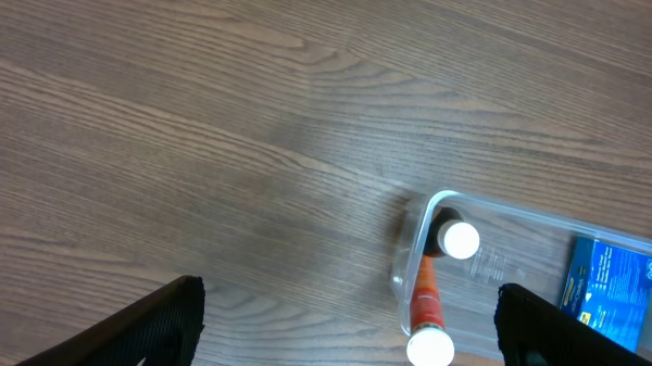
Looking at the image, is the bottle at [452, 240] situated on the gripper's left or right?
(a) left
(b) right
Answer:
(b) right
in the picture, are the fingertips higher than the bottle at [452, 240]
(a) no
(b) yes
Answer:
(a) no
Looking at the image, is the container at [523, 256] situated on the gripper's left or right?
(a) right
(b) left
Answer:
(a) right
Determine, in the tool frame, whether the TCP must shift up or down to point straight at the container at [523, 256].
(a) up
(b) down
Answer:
(b) down
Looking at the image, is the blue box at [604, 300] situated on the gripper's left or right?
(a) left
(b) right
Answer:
(b) right
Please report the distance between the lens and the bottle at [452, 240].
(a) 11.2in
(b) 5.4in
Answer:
(a) 11.2in
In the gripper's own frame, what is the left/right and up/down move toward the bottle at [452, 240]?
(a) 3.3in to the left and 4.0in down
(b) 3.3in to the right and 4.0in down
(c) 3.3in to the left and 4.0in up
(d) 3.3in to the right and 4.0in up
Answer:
(b) 3.3in to the right and 4.0in down
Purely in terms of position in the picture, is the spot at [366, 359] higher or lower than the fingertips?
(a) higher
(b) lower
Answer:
(b) lower
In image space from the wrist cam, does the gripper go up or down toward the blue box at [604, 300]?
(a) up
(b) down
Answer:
(b) down
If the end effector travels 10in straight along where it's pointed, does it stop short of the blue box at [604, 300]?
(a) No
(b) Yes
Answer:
(a) No
